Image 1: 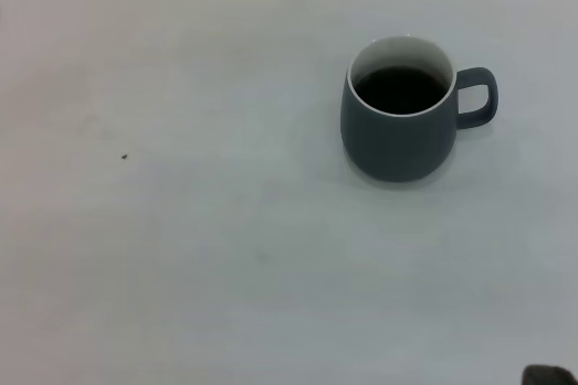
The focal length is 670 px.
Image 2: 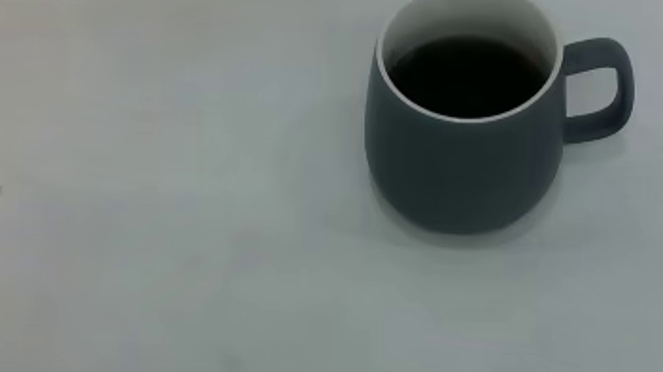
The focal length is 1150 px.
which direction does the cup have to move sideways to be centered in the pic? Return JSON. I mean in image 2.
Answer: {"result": "left"}
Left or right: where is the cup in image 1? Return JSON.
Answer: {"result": "right"}
